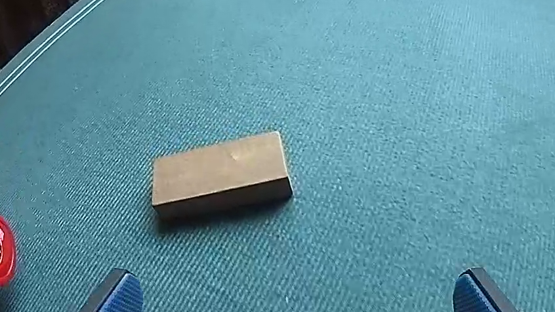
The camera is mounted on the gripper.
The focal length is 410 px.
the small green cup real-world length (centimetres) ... Not in this picture
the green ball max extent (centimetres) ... Not visible
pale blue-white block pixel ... Not visible
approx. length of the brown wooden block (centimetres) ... 5.9
